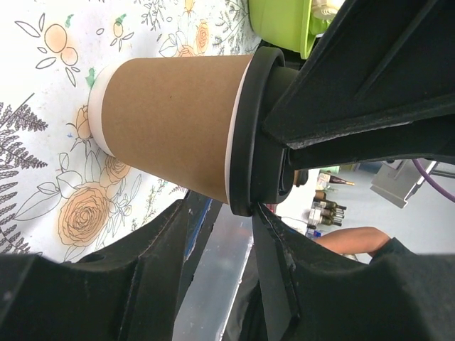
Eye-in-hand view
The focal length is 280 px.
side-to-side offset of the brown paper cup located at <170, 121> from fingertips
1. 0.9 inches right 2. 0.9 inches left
2
